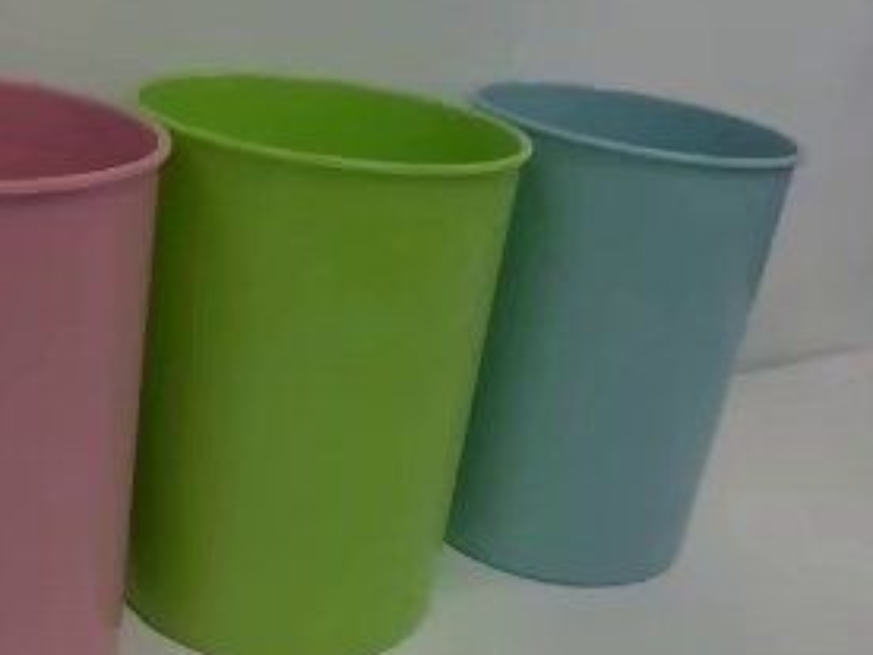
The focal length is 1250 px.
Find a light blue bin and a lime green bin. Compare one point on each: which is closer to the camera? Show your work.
Light blue bin: at (631, 267), depth ≈ 55.9 cm
Lime green bin: at (321, 302), depth ≈ 46.6 cm
Depths: 46.6 < 55.9
Closer: lime green bin
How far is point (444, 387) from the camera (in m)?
0.511
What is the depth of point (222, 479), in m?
0.505
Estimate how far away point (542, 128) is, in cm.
59.5
